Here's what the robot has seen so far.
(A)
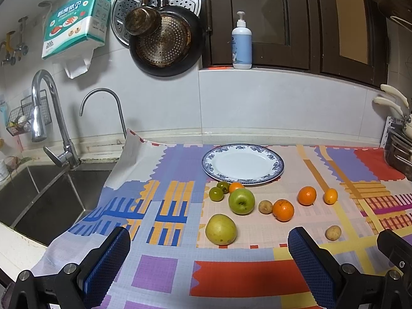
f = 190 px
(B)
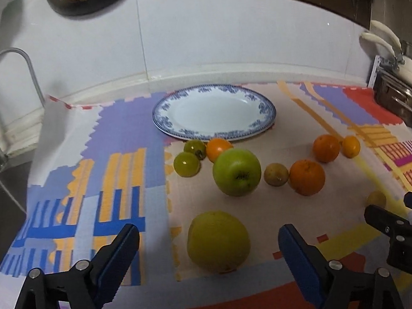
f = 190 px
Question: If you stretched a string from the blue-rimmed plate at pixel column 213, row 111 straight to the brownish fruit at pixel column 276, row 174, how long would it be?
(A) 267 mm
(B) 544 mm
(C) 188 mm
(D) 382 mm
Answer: C

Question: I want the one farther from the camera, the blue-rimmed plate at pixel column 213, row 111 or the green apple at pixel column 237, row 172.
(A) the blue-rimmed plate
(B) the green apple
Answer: A

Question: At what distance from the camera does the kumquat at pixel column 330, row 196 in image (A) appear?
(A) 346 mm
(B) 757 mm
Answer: A

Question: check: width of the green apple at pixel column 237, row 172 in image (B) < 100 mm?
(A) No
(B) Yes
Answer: B

